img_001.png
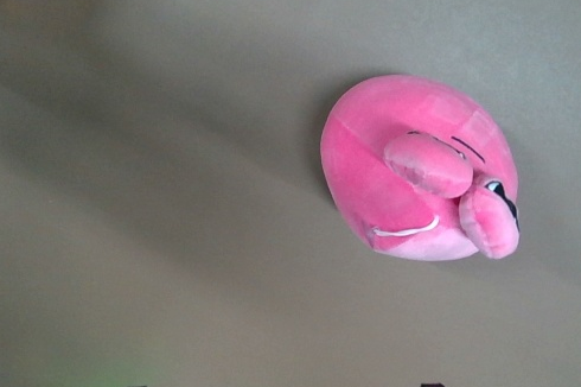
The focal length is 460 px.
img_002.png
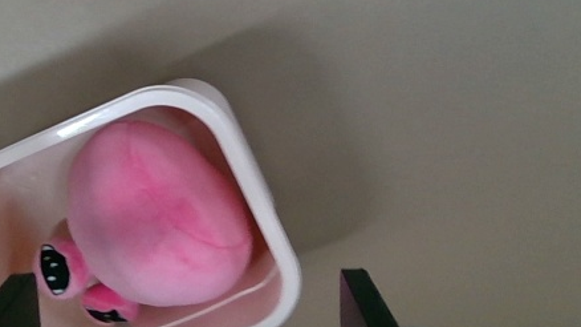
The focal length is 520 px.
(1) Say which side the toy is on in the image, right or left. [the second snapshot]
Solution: left
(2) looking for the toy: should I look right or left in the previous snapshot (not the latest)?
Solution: right
